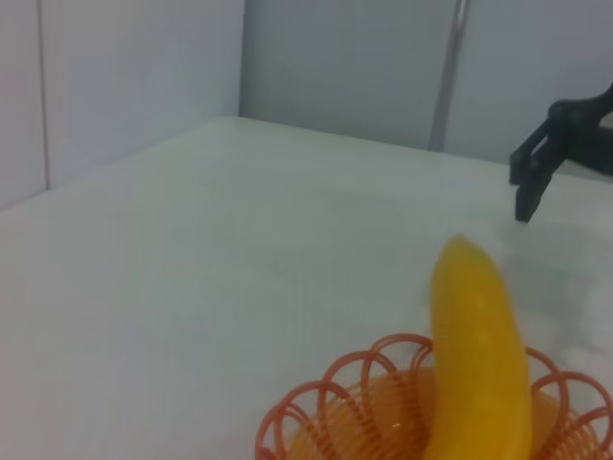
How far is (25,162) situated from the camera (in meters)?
0.61

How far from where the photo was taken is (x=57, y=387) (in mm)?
395

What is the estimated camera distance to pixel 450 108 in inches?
35.13

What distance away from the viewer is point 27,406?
0.38 m

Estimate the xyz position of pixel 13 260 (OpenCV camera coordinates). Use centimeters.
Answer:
(-19.8, 2.1, 52.4)

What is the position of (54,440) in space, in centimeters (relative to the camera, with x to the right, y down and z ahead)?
(-11.6, 9.7, 35.6)

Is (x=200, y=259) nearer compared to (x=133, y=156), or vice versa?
(x=200, y=259)

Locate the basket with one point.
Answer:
[300, 428]

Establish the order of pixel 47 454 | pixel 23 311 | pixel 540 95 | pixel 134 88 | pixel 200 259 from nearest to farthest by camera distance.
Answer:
pixel 47 454 < pixel 23 311 < pixel 200 259 < pixel 134 88 < pixel 540 95

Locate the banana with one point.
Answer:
(479,423)

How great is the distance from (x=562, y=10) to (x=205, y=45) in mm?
371

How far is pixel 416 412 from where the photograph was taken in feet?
1.16

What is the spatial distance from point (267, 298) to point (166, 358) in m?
0.10

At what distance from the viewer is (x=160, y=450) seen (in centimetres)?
35.8

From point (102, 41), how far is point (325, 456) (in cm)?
46.8

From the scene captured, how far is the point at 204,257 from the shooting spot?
0.56m

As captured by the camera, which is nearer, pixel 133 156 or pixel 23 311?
pixel 23 311

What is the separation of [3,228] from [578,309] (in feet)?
1.34

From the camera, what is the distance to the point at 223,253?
0.57m
